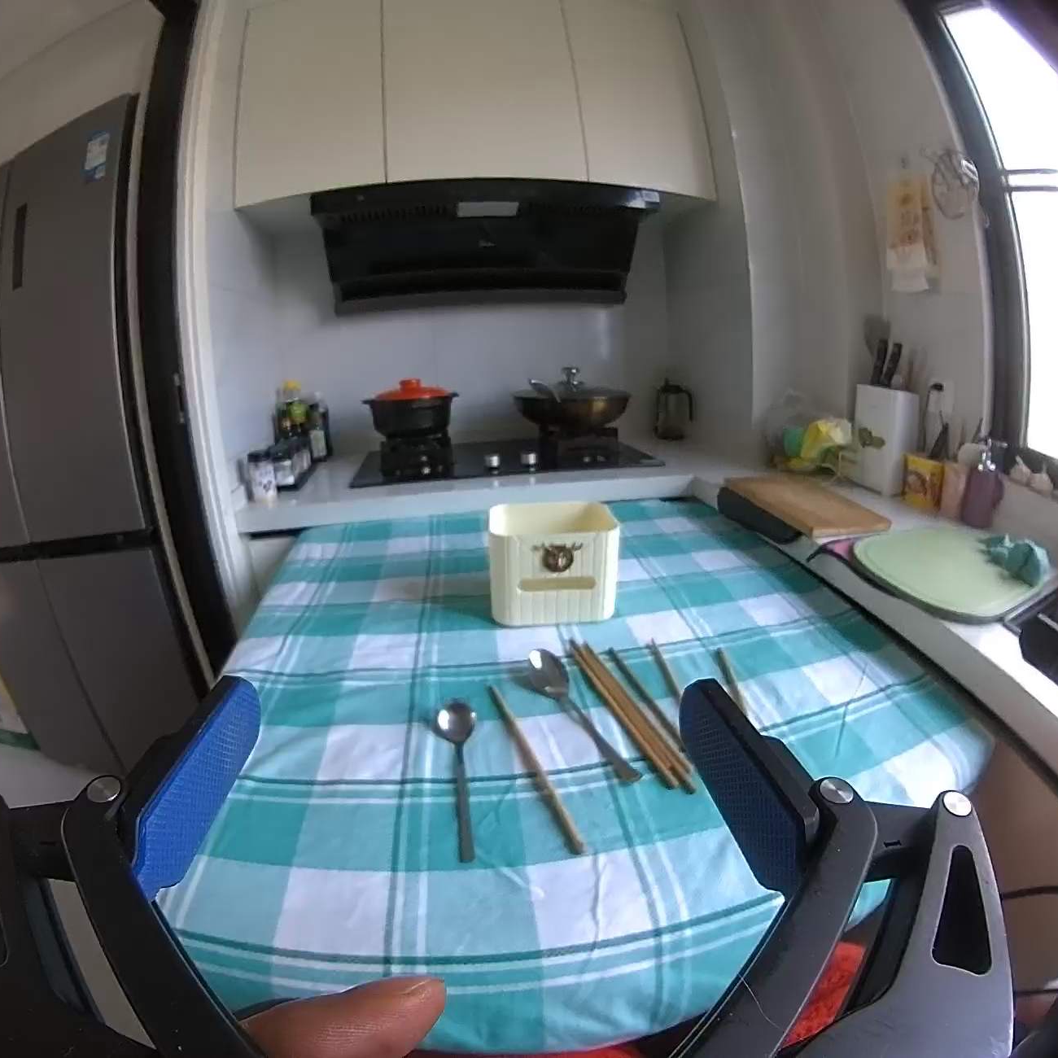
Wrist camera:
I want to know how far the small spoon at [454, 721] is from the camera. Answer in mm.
451mm.
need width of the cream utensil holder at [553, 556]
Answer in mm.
158mm.
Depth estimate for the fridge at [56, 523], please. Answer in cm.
90.6cm.
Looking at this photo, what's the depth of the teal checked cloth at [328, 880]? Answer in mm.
296mm.
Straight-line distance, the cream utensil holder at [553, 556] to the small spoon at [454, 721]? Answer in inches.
9.4in.
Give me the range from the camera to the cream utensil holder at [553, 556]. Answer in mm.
594mm.
